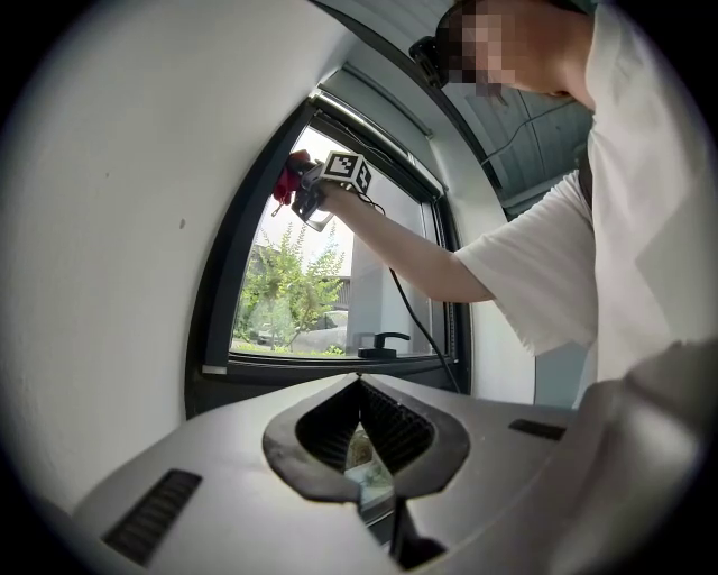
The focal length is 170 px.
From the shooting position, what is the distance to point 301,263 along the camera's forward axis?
0.382 metres

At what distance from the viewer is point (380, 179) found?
0.665 m

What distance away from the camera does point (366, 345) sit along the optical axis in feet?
1.484

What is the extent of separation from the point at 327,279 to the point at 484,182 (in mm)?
835

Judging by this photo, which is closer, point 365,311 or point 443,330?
point 365,311

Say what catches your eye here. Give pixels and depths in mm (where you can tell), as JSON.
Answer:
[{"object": "cloth", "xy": [288, 183], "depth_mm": 324}, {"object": "black window handle", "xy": [380, 341]}]

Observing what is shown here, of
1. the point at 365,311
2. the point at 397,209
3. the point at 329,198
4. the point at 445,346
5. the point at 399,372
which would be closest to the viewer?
the point at 329,198

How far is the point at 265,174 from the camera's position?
256 millimetres

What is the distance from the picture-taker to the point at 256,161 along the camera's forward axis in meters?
0.222

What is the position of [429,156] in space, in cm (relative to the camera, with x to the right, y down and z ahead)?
(40.1, -73.9, 75.5)

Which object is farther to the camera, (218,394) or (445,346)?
(445,346)

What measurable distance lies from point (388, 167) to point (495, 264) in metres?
0.613

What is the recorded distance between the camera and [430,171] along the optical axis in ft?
2.152

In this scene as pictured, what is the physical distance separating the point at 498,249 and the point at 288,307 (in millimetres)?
402

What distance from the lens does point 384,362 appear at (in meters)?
0.369

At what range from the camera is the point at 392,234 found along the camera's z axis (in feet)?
0.901

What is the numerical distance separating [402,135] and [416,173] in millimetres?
208

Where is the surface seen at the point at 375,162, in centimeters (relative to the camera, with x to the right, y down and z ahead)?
(7.6, -52.6, 60.0)
